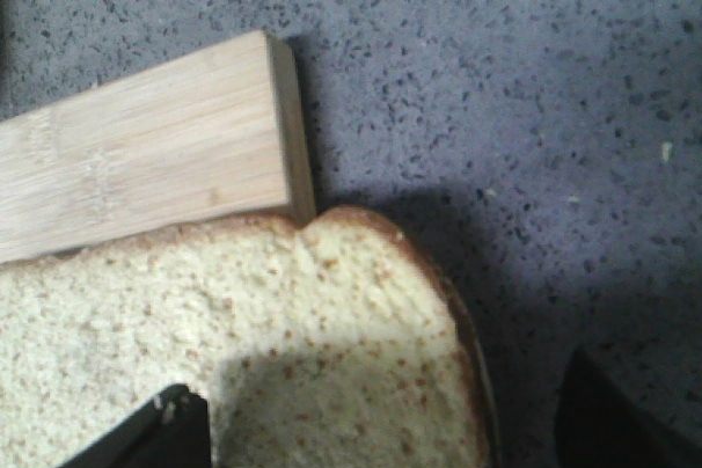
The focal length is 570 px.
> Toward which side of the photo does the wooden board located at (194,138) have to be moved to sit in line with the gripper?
right
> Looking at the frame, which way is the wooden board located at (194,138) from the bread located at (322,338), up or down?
up
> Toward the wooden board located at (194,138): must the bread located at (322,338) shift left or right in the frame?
left
